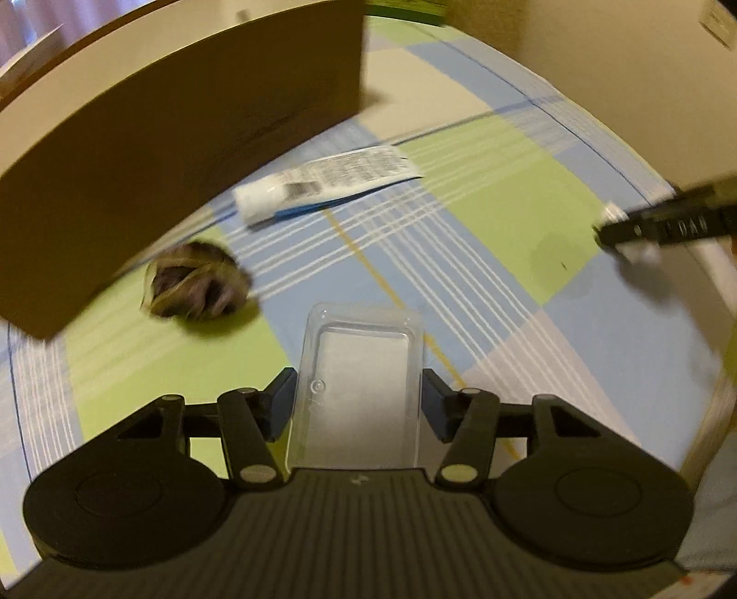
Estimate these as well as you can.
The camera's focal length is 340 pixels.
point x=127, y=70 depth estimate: 26.2cm
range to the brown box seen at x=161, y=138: 16.3cm
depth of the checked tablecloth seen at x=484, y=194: 24.3cm
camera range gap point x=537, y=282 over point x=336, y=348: 3.6cm
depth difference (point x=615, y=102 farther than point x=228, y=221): 36.2cm
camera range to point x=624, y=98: 55.6cm
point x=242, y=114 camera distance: 19.7cm
